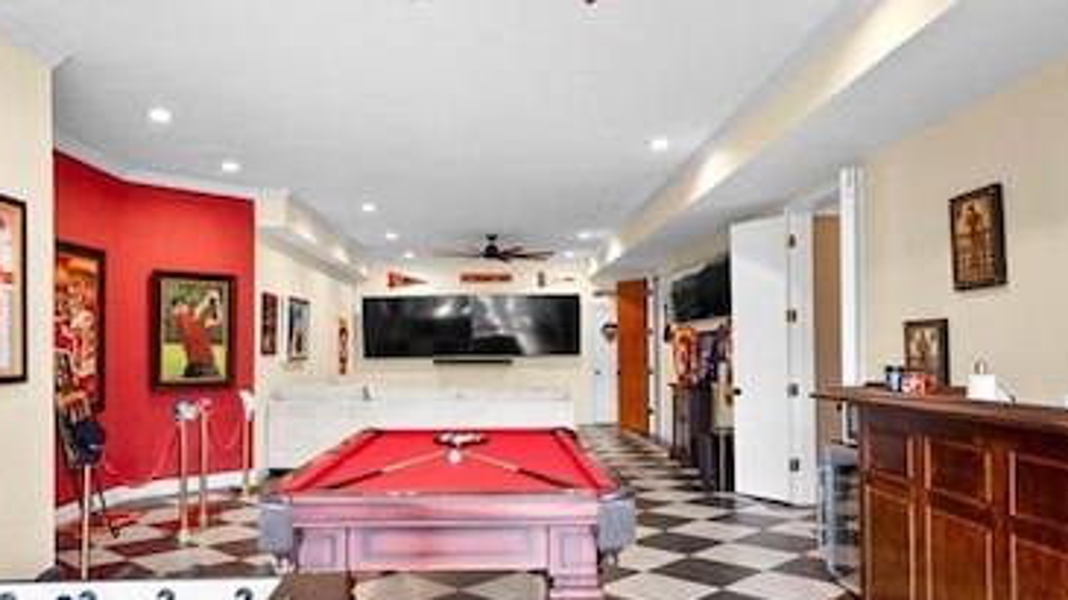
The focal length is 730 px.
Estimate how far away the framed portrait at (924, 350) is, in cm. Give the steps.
Edges: (928, 318), (932, 389)
Actual span ≈ 36.8 cm
Span in pixels = √((932 - 928)² + (389 - 318)²) = 71 px
Distance from the camera = focal length × actual span / span in pixels = 730 × 36.8 / 71 = 378.4 cm
